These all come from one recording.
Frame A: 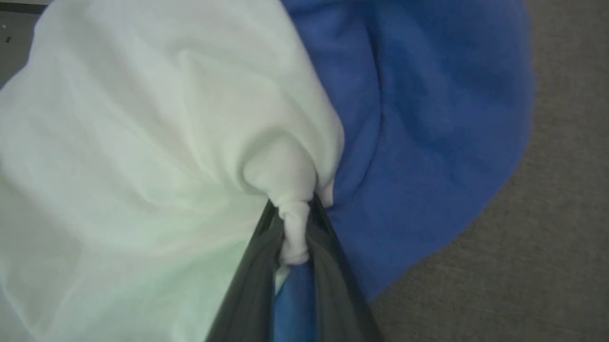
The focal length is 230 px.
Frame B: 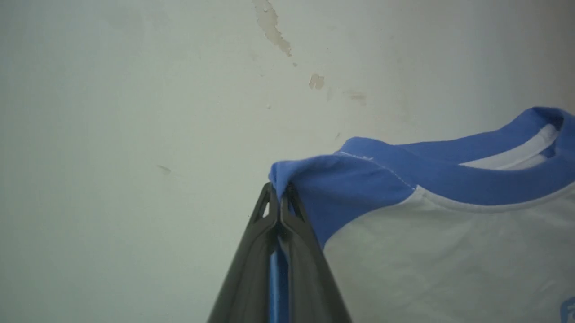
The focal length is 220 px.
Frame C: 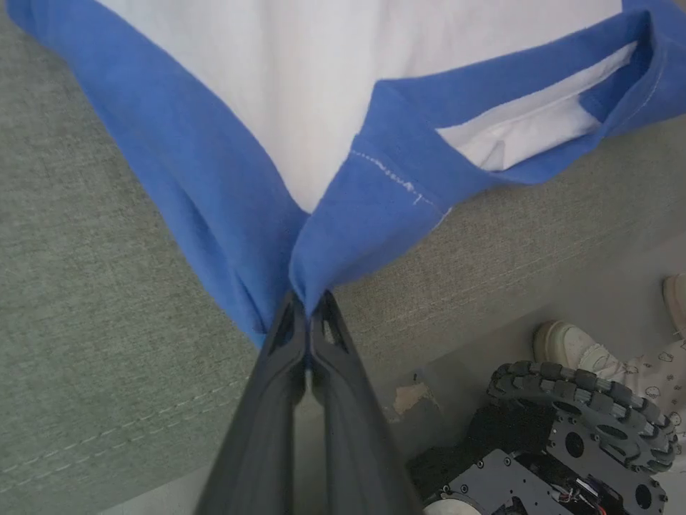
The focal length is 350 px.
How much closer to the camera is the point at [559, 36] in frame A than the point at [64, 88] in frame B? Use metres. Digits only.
0.095
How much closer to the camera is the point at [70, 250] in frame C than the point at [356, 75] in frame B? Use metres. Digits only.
0.100
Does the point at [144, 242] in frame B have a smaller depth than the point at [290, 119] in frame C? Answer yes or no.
No
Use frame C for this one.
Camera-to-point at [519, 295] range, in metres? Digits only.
0.205
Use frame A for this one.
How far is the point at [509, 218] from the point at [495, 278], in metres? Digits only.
0.029
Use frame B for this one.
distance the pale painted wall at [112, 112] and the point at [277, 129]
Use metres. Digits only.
0.163
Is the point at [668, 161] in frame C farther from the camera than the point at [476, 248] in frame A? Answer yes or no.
Yes
